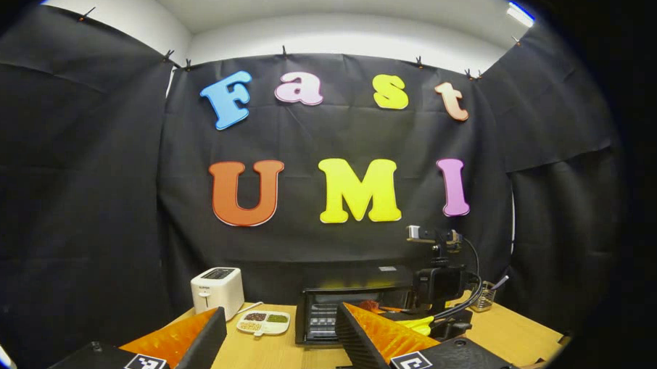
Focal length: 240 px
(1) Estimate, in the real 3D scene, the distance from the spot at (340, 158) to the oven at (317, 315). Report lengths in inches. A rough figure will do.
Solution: 27 inches
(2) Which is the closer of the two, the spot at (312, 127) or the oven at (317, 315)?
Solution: the oven at (317, 315)
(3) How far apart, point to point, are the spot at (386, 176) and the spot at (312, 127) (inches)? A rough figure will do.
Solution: 15 inches
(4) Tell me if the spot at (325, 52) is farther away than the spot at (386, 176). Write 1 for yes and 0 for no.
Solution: 1
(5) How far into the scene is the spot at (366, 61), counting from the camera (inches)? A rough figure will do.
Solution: 44 inches
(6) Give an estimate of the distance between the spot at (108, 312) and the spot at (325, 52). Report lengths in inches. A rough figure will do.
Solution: 68 inches
